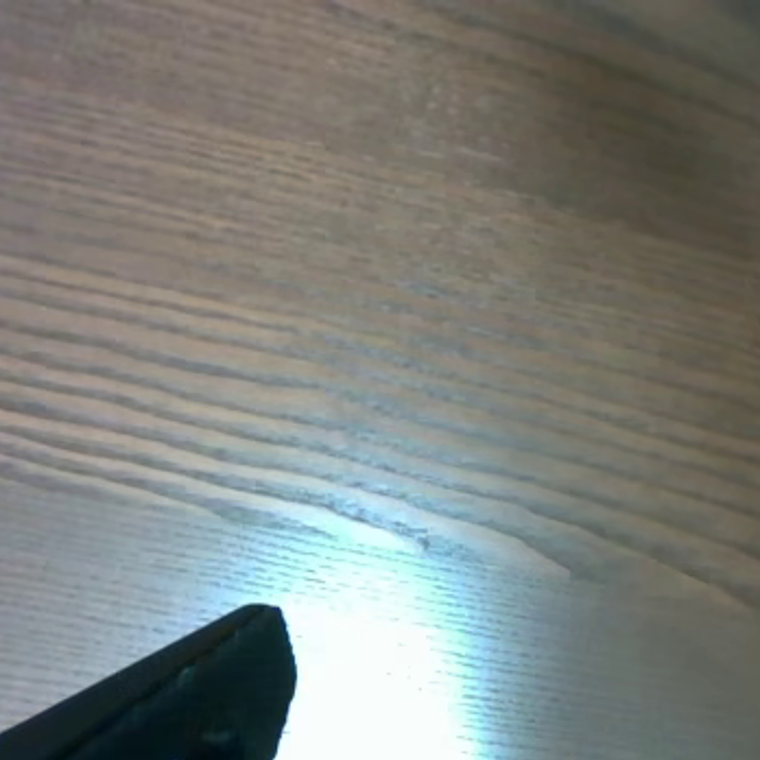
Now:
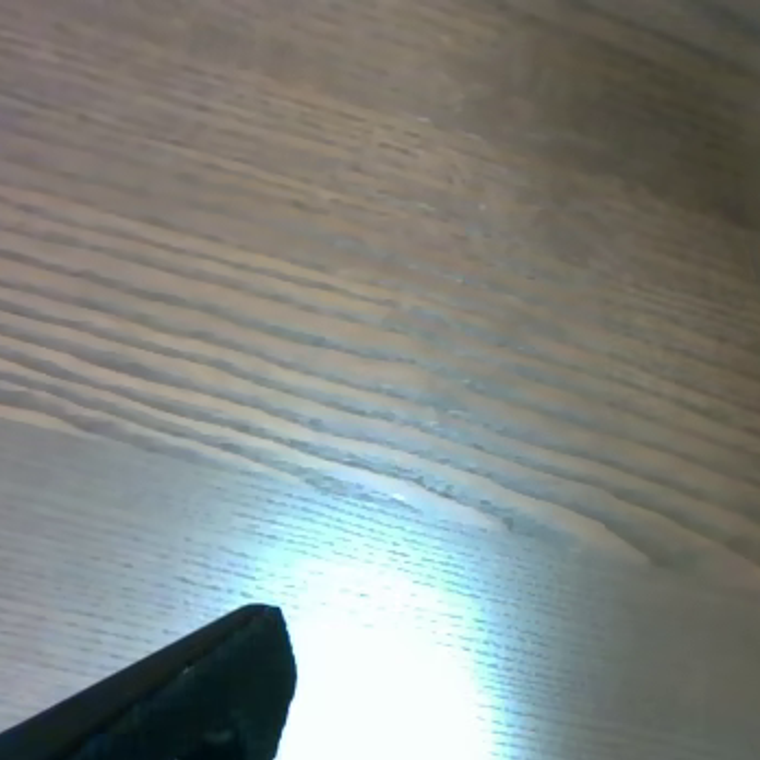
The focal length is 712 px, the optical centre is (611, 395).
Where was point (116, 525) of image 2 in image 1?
[21, 567]
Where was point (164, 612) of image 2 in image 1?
[75, 653]
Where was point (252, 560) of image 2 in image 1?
[164, 595]
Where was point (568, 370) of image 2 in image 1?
[476, 386]
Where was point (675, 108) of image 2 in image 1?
[570, 118]
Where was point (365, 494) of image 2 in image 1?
[277, 522]
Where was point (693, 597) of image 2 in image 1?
[618, 609]
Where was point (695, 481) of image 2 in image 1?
[613, 492]
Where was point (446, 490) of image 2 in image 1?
[358, 513]
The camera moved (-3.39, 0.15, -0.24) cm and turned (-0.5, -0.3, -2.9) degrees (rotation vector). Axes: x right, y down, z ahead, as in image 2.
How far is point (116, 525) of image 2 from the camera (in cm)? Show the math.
Match in image 1: (21, 567)
Lens distortion: too large to triangulate
Depth ~ 26.1 cm
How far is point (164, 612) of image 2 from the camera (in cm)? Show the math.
Match in image 1: (75, 653)
Lens distortion: too large to triangulate
Depth ~ 26.6 cm
